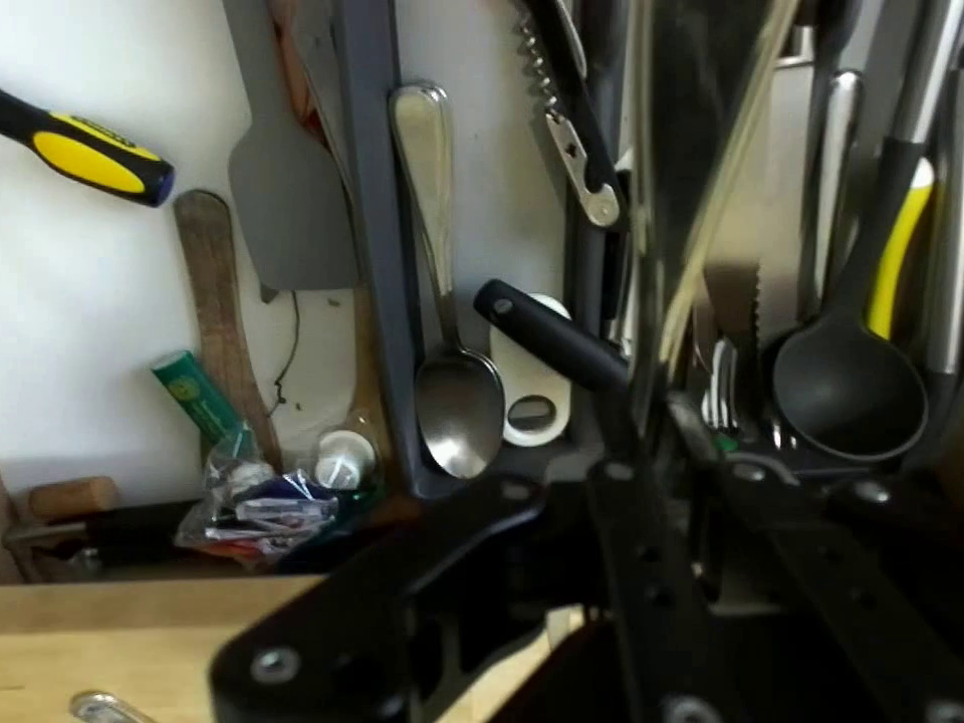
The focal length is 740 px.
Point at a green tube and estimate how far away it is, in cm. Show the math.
Location: (180, 373)
Edge pixels: (166, 356), (228, 434)
Size in the image = √((228 - 166)² + (434 - 356)²) = 100 px
Actual size ≈ 5.7 cm
Distance = focal length · actual size / size in the image = 740 · 5.7 / 100 = 42.2 cm
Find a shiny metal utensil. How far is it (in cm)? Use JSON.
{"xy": [456, 380], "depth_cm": 42.5}
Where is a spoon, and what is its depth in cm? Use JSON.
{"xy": [849, 393], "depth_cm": 41.6}
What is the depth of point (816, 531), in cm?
10.3
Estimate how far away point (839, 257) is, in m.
0.411
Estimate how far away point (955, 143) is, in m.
0.365
